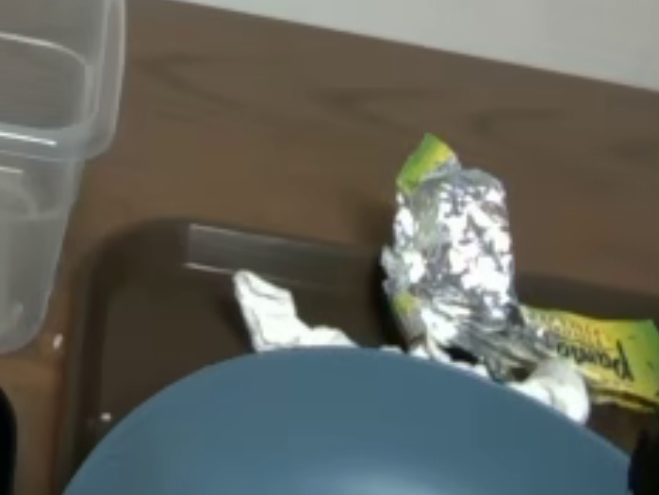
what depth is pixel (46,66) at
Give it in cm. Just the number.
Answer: 36.2
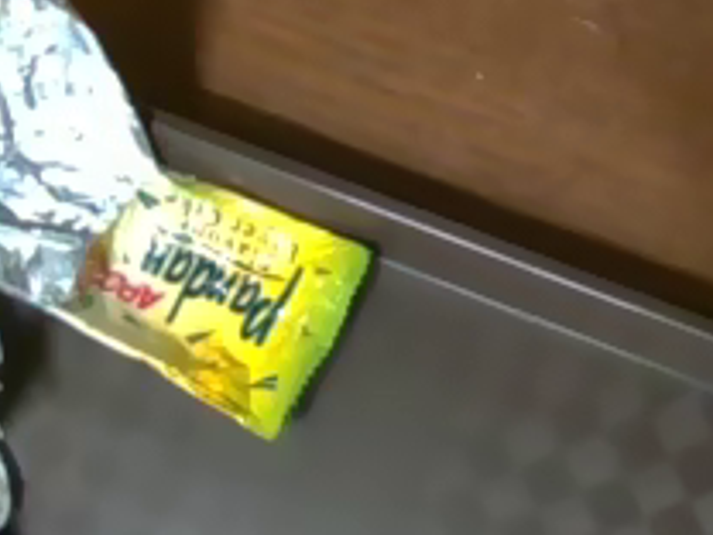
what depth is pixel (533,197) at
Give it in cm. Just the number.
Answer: 30.2
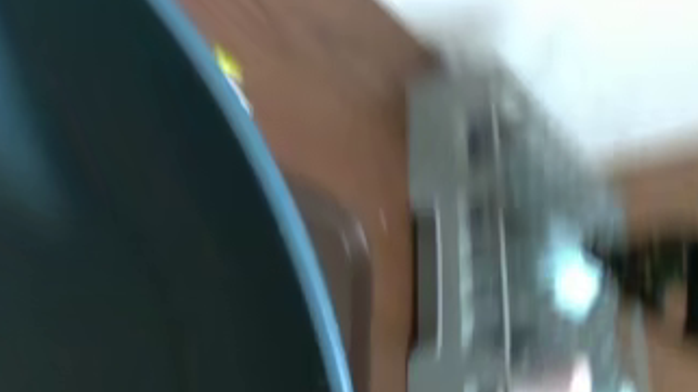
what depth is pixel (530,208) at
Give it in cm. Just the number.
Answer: 84.4
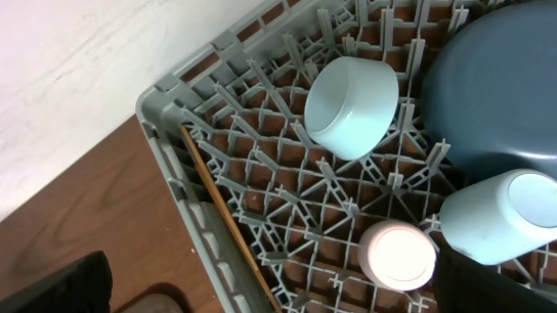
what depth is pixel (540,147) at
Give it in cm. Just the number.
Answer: 29.3
